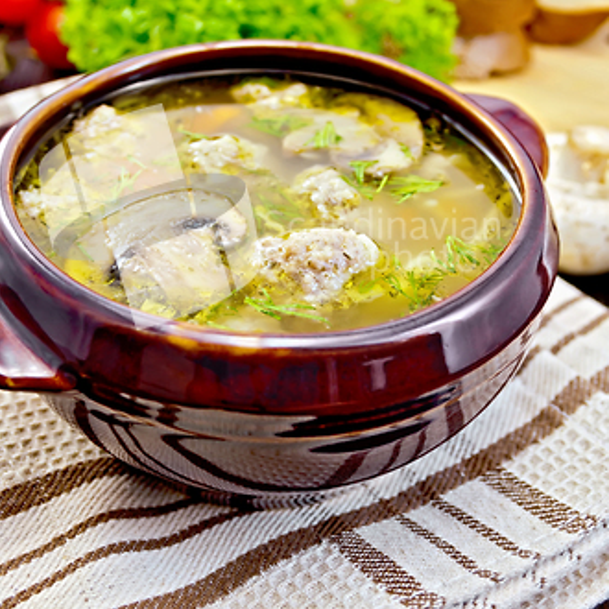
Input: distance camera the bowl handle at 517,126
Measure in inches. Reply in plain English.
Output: Estimated at 15.7 inches.
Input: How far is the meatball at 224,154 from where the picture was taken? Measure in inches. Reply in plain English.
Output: Looks like 15.1 inches.
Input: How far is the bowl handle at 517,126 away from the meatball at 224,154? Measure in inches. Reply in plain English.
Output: approx 3.4 inches
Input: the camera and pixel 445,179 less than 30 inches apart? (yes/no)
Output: yes
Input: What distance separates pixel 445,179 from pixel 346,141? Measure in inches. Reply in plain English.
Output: roughly 1.3 inches
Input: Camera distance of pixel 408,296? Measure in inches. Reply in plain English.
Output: Its depth is about 13.4 inches.
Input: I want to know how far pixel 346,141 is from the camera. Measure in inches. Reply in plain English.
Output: 15.5 inches from the camera.
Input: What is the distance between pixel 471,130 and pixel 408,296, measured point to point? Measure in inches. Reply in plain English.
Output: Around 2.6 inches, point to point.
